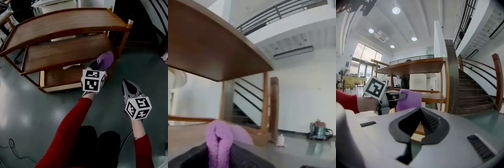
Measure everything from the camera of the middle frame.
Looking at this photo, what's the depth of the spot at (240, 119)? 1.62 meters.
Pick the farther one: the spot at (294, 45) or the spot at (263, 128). The spot at (294, 45).
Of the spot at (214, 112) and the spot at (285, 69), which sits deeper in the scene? The spot at (285, 69).
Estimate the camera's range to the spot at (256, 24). 2.77 meters.
